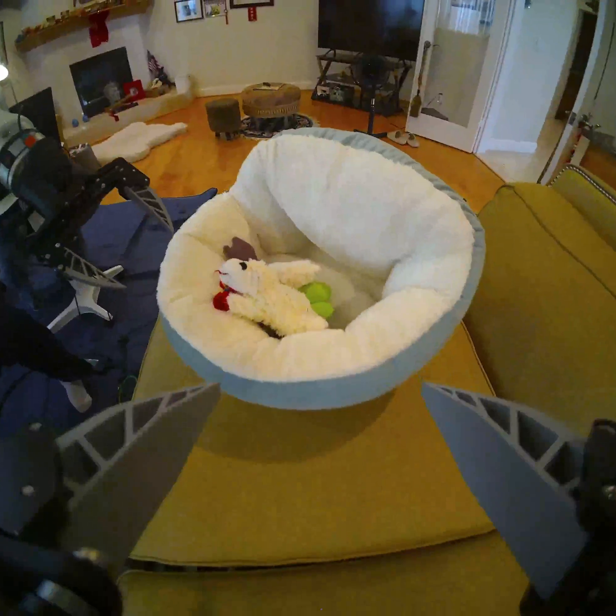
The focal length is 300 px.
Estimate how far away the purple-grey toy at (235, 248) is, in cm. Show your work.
Actual size ≈ 5.7 cm
Opposite edges: (223, 247), (254, 250)
Size in the image = sqrt((254 - 223)^2 + (250 - 247)^2) = 31 px
Depth = focal length * actual size / size in the image = 300 * 5.7 / 31 = 55.2 cm
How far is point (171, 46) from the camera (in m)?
3.445
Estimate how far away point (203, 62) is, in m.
3.720
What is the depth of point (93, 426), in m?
0.066
